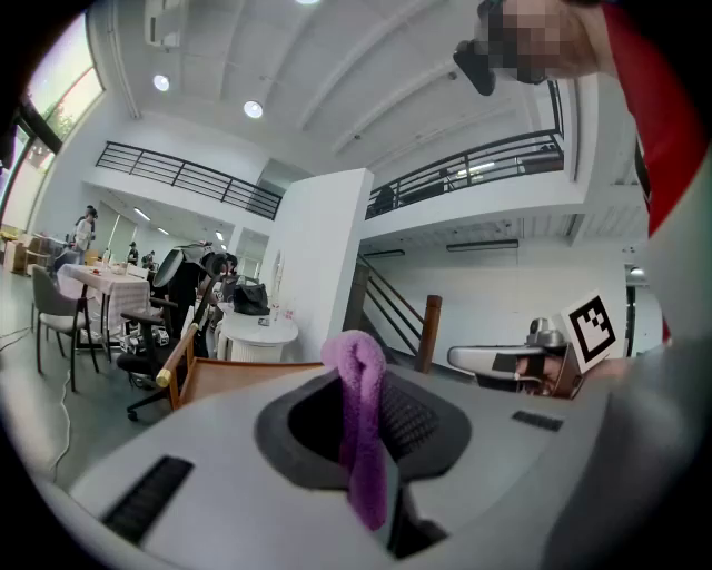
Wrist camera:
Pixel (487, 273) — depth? 2.228 m, roughly.
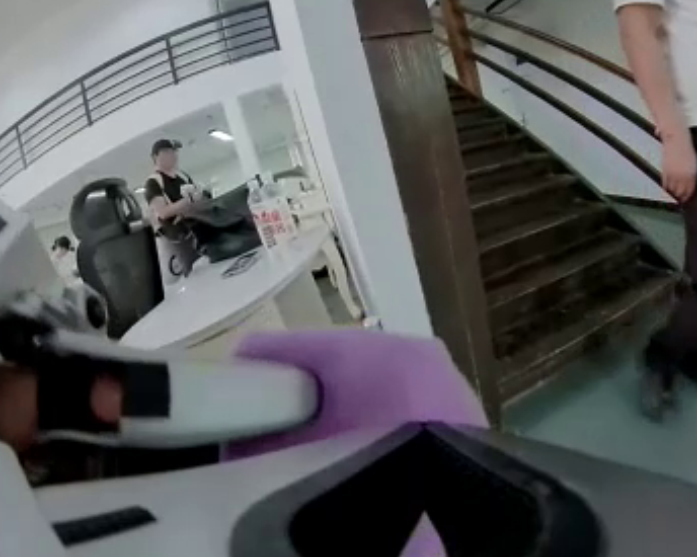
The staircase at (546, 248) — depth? 1.194 m, roughly.
